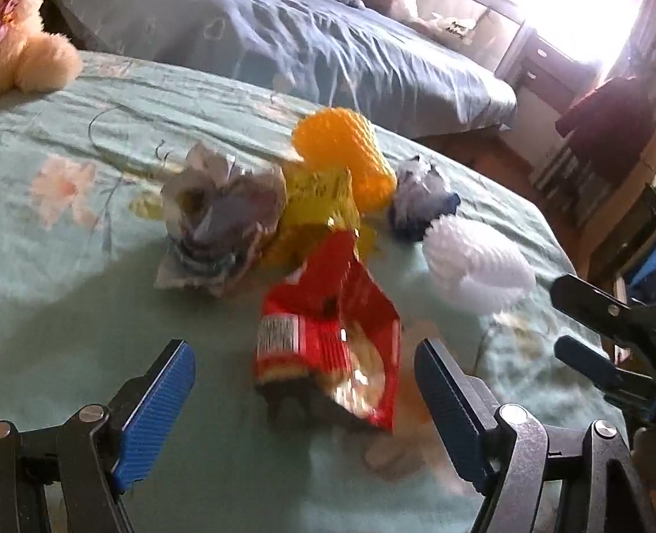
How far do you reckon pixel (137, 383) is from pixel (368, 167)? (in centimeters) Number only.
19.5
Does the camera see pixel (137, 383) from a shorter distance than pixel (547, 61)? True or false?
true
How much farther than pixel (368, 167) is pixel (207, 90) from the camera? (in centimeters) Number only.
8.3
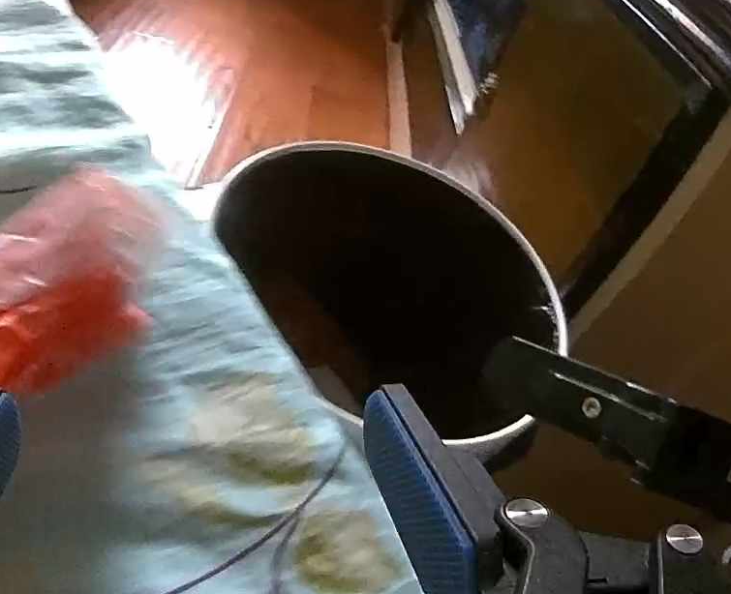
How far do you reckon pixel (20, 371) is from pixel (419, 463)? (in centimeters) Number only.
9.4
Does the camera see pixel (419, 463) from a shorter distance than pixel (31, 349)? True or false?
true
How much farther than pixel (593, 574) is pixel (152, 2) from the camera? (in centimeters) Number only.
127.0
